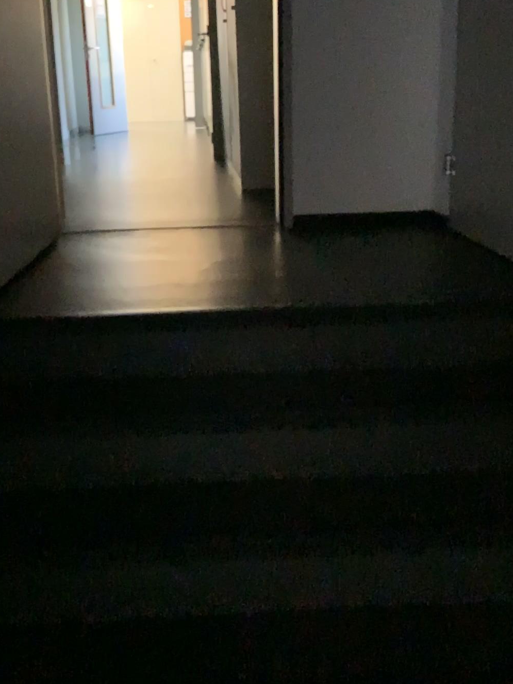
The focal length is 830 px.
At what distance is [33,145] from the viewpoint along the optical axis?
258 cm

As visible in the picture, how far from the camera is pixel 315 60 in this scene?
3137 mm

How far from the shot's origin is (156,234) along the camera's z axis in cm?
321

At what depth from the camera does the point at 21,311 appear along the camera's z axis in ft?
7.19

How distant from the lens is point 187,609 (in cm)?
177

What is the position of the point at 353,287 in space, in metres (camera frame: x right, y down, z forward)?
(0.28, -0.15, 2.38)

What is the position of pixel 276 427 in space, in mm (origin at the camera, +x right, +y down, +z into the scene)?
(48, 203, 1993)

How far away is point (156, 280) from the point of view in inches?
98.1

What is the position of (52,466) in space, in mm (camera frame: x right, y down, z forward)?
(-477, 290, 1947)

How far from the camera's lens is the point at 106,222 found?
134 inches

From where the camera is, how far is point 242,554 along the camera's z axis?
68.6 inches

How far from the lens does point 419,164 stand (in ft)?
10.8

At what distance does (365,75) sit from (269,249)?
85 centimetres
